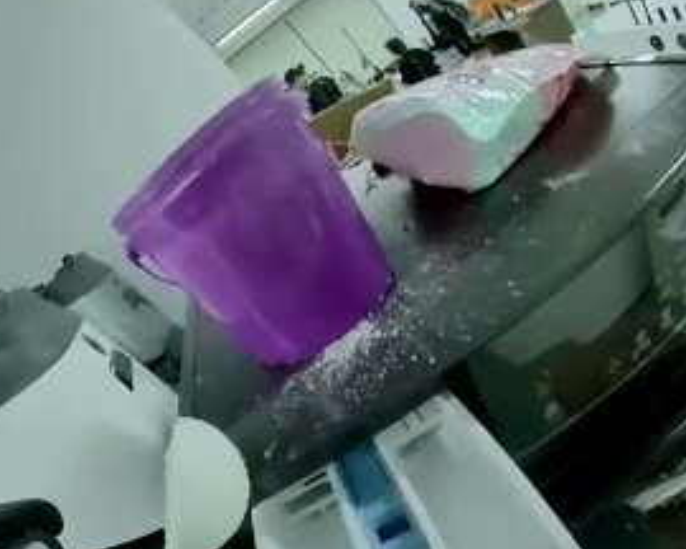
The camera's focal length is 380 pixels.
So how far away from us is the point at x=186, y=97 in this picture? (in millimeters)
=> Estimated at 1468 mm.
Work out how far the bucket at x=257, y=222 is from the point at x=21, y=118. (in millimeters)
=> Just about 1562 mm.
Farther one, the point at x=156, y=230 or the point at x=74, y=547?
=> Looks like the point at x=74, y=547.
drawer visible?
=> Yes
